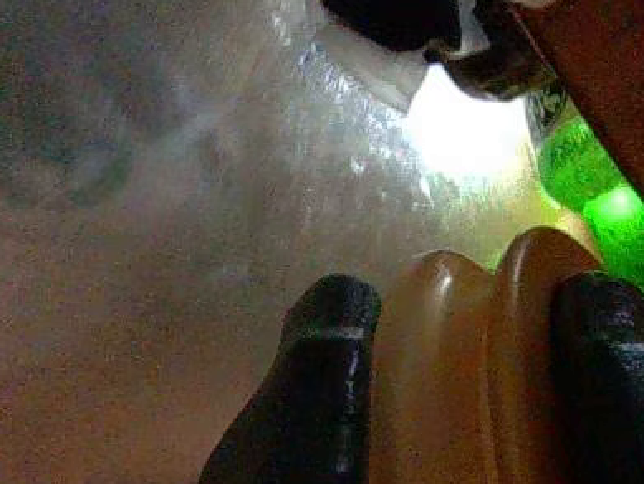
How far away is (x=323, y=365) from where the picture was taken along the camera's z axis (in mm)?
73

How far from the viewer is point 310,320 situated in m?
0.083

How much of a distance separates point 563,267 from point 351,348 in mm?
36

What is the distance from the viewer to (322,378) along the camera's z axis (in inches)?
2.81

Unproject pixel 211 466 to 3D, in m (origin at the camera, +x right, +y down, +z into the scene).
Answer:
(-0.011, 0.022, 0.066)

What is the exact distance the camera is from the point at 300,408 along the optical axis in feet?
0.221

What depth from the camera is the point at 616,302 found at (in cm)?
7.8

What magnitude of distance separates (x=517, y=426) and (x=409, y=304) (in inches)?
0.92

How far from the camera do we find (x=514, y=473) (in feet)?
0.207

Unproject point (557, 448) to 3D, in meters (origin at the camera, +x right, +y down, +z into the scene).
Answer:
(0.025, 0.022, 0.067)

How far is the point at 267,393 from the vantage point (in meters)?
0.072

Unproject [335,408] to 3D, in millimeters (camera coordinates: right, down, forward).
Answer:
(1, 17, 68)

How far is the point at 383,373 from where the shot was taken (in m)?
0.076

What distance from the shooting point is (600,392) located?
65mm

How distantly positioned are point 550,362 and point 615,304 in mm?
11
